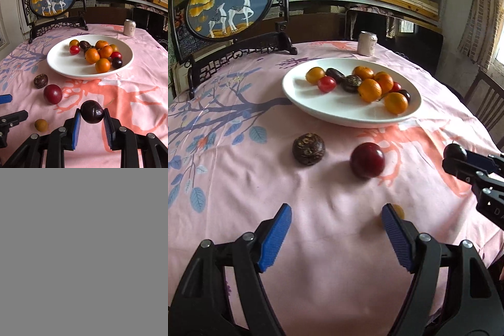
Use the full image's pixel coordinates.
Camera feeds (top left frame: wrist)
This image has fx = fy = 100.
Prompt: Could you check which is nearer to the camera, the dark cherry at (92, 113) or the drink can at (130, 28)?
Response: the dark cherry

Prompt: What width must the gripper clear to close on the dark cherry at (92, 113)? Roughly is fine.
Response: 27 mm

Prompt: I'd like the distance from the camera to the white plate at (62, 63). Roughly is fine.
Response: 265 mm

